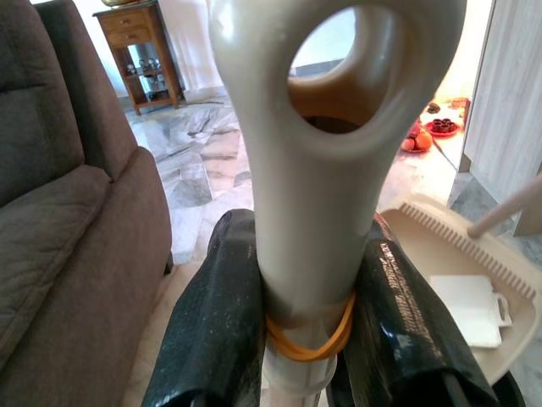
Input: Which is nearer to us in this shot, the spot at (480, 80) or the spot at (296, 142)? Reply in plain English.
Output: The spot at (296, 142), it seems.
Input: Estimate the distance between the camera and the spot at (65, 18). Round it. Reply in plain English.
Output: 81 cm, roughly.
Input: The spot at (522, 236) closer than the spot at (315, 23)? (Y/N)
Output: N
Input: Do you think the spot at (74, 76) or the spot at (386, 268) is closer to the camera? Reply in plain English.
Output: The spot at (386, 268), by the look of it.
